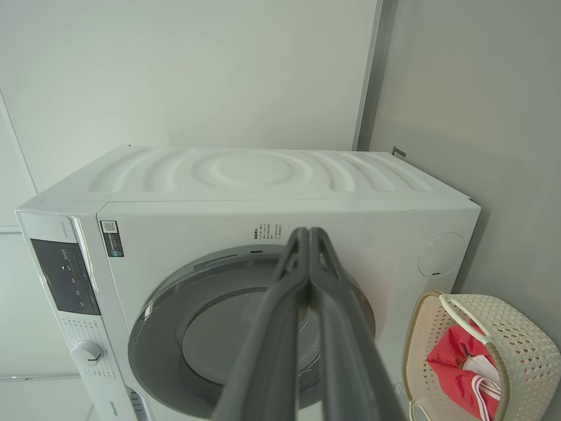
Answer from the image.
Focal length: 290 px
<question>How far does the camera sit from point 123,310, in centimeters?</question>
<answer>43.2 cm or so.</answer>
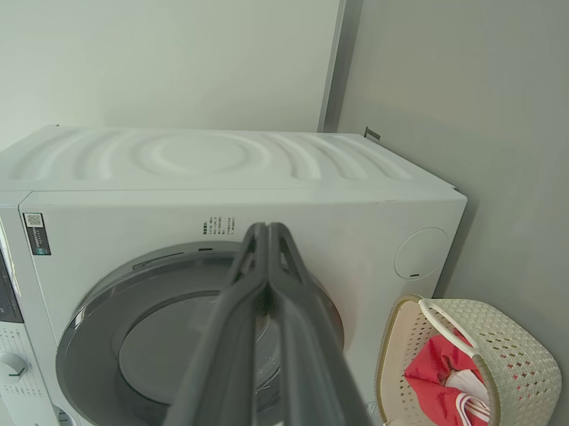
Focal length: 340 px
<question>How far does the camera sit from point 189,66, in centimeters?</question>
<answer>73.1 cm or so.</answer>
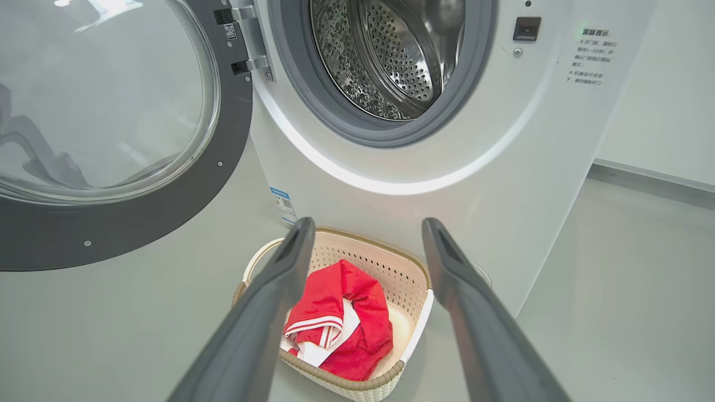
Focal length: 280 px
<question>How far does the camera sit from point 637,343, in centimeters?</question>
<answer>43.4 cm or so.</answer>
